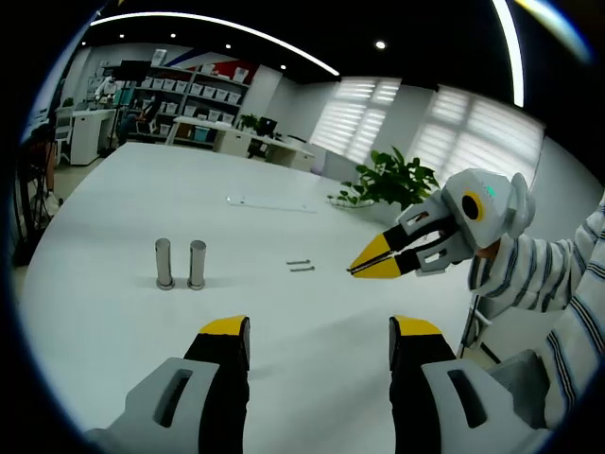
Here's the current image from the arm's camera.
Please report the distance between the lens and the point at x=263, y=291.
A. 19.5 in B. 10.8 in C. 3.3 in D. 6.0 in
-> B.
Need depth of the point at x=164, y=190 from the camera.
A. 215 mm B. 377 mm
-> B.
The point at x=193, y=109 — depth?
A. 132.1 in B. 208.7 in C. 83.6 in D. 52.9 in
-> A.
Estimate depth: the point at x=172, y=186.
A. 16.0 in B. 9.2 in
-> A.
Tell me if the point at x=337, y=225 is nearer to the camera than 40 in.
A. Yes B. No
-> A.
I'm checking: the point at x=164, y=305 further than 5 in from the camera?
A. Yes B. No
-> A.
